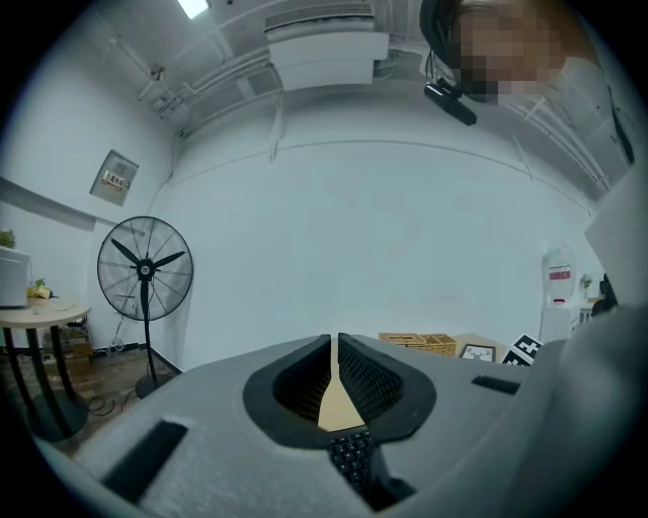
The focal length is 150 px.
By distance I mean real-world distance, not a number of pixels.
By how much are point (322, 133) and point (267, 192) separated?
702mm

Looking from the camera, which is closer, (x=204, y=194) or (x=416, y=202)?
(x=416, y=202)

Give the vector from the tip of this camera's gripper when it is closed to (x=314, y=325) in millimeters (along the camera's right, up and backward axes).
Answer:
(-83, -326, -719)

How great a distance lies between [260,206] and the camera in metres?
1.01

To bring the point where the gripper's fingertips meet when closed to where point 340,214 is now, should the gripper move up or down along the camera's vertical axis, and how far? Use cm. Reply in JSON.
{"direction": "up", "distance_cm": 32.3}

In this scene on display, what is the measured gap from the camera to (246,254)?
38.12 inches

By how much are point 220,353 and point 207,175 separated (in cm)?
163.6

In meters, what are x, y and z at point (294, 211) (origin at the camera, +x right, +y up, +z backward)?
(-0.219, 0.308, -0.964)

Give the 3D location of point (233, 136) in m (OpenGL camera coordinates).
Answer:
(-1.029, 1.347, -1.244)

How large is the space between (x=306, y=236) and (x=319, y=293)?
0.36 meters

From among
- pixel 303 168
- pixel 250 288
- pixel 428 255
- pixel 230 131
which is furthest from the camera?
pixel 230 131

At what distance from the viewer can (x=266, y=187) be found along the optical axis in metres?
1.03

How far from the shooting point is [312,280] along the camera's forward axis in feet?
2.86

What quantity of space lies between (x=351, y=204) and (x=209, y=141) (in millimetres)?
2015

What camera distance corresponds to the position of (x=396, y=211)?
867 millimetres

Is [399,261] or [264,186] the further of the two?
[264,186]

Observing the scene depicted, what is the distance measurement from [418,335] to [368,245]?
52.9 cm

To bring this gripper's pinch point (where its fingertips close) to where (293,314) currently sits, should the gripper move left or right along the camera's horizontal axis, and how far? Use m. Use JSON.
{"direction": "left", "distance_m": 0.210}

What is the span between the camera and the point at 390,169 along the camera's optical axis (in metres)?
0.92

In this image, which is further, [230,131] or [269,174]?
[230,131]

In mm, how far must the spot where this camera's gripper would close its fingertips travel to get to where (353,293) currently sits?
744

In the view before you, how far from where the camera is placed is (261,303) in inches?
35.35

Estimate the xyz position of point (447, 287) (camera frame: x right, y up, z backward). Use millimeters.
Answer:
(696, -169, -752)

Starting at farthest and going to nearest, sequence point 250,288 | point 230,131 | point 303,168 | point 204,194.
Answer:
point 230,131, point 204,194, point 303,168, point 250,288

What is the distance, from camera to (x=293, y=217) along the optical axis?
0.96 meters

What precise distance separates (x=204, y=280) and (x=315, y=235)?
37.31 inches

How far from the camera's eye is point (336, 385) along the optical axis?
37.9 centimetres
